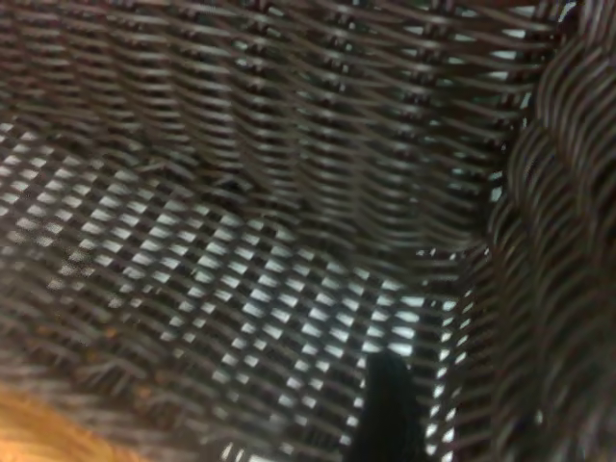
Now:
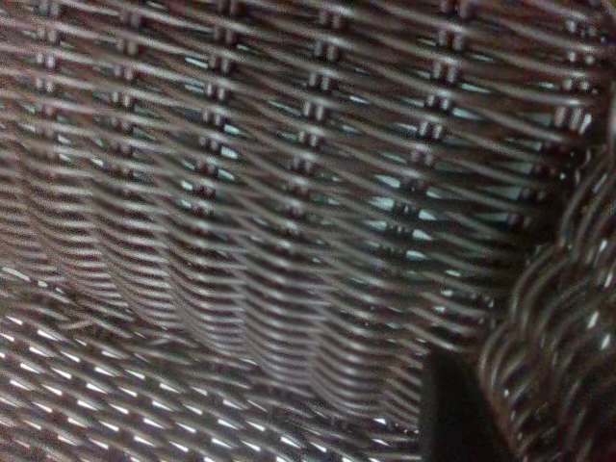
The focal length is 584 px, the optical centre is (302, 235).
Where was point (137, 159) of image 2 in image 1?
[203, 18]
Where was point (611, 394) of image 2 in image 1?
on the gripper
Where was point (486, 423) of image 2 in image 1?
on the gripper
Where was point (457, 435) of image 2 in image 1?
on the gripper
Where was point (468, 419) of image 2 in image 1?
on the gripper
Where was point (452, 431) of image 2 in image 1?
on the gripper
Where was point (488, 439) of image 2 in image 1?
on the gripper
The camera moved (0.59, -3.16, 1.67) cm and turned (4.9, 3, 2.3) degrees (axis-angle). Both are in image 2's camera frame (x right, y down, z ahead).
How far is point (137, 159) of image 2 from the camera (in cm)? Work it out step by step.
In image 1: (203, 18)
Lens distortion: small
Without the rotation = (203, 18) rotated by (-4.9, -3, -2.3) degrees = (167, 76)
Shift in y = 76 - 159 = -83 px
Pixels from centre = 76 - 235 = -159 px
Depth = (focal length * move down - pixels from centre * move ahead) / shift = (584 * (-3.16) - (-159) * 1.67) / (-83) = (-1845.44 - (-265.53)) / (-83) = -1579.91 / (-83) = 19.0 cm
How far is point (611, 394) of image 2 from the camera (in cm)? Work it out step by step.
In image 1: it moves with the camera, so can't triangulate
Depth ~ 11.7 cm
